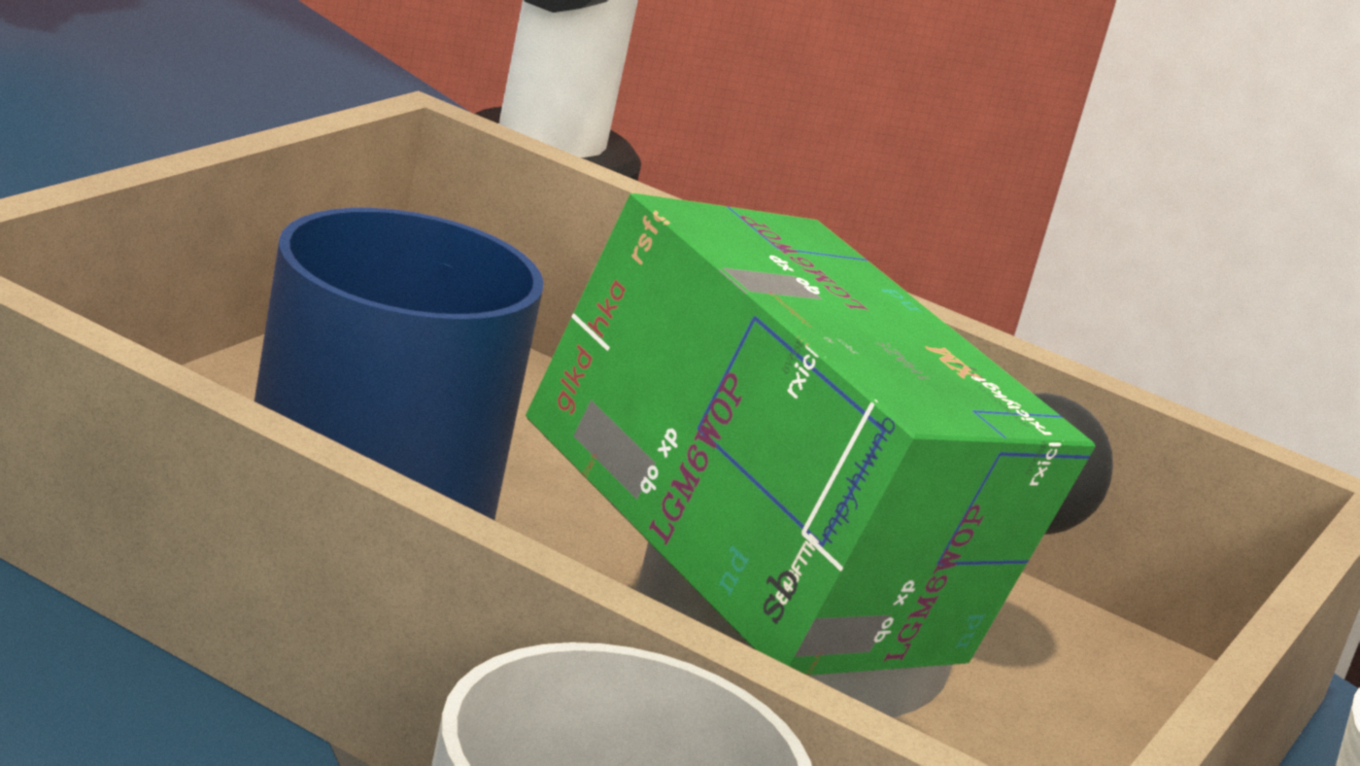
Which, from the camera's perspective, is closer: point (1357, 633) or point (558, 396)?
point (558, 396)

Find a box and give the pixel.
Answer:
[802,437]

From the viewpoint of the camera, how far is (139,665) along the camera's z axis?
23.67 inches

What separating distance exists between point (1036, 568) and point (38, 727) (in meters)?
0.335

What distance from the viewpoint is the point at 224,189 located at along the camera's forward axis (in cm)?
74.1

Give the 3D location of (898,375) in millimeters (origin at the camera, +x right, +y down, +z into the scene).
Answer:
(54, -2, 557)

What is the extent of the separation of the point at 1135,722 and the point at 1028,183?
241.5cm

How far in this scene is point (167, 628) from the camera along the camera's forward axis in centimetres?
60.7

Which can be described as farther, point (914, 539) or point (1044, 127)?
point (1044, 127)

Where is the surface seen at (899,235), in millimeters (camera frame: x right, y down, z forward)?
(295, -198, 3049)

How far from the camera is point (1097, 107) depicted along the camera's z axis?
9.214 feet

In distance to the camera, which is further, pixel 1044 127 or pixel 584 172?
pixel 1044 127

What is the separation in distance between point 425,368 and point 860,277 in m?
0.122

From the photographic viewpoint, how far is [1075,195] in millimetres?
2850

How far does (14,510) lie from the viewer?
625mm

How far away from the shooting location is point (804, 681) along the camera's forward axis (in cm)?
52.0

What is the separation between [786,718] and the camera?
51.3cm

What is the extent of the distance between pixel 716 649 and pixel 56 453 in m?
0.201
